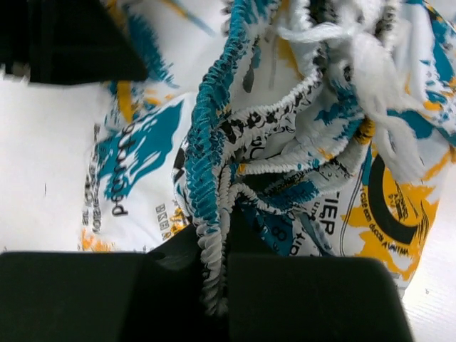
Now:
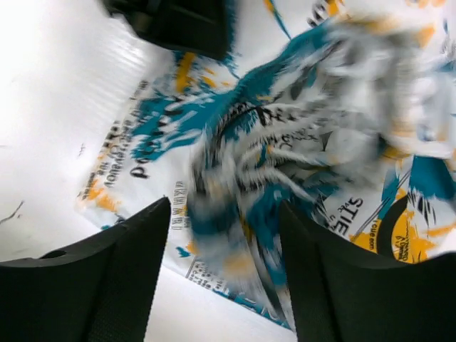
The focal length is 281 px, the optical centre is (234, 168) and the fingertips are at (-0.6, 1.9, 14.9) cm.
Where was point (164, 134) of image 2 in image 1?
[127, 168]
